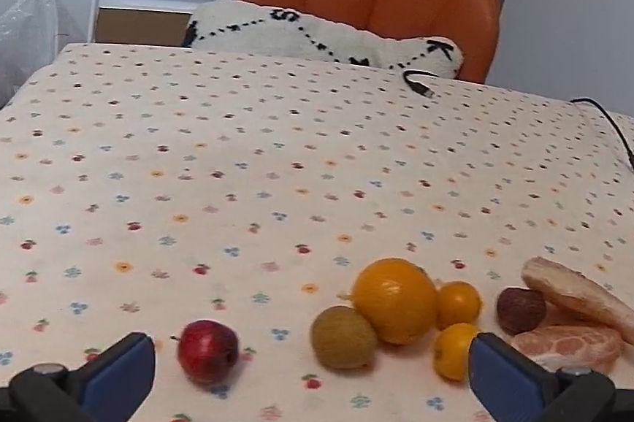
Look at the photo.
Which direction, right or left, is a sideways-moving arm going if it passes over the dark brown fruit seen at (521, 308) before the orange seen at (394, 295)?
left
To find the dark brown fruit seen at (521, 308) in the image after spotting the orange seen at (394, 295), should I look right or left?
right
